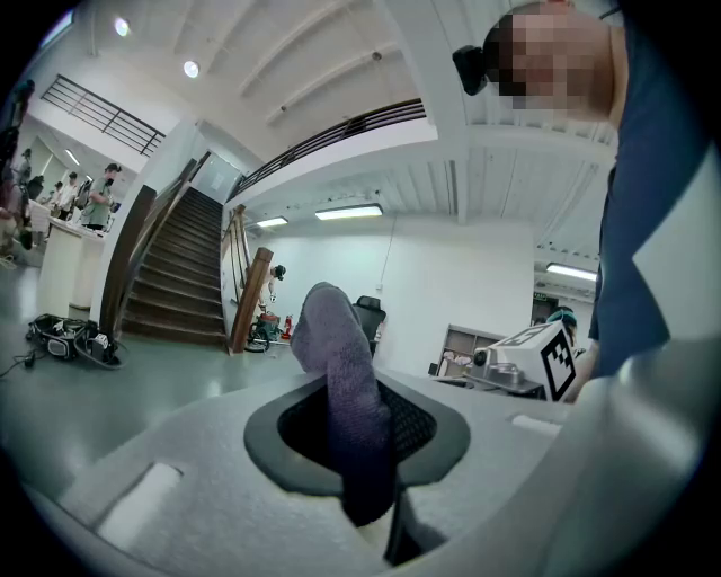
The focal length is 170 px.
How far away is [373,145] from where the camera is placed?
142.1 centimetres

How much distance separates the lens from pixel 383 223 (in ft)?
8.88

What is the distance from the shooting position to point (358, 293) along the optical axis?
2.55 meters

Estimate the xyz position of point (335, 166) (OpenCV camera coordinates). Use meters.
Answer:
(-0.268, -1.362, 1.696)

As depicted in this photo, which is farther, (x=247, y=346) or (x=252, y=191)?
(x=252, y=191)

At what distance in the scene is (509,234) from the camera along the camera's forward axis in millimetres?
1729

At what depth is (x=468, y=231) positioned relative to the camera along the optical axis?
2.01m

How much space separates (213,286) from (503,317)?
148.24 inches

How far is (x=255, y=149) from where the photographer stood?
423.1cm

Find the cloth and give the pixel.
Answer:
(343, 382)

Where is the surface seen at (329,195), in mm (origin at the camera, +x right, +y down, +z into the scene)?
(-489, -1511, 2633)

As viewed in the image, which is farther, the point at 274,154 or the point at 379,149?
the point at 274,154

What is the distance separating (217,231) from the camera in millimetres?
3026

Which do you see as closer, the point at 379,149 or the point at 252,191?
the point at 379,149

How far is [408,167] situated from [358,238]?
1.40m

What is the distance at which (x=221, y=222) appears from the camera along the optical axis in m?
3.40

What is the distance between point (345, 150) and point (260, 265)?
1640 millimetres

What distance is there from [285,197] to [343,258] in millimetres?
1707
